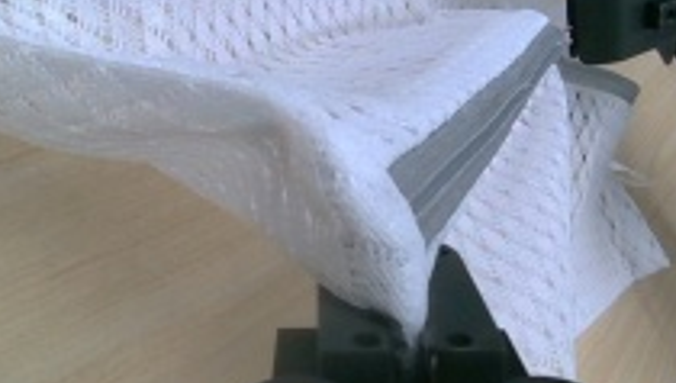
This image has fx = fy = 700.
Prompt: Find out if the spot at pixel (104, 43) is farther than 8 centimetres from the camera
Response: yes

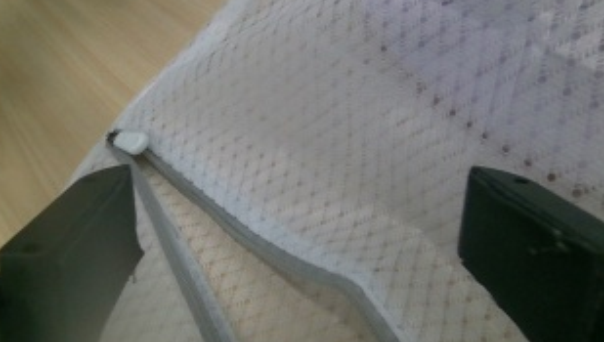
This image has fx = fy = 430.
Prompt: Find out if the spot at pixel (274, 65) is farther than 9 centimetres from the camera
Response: yes

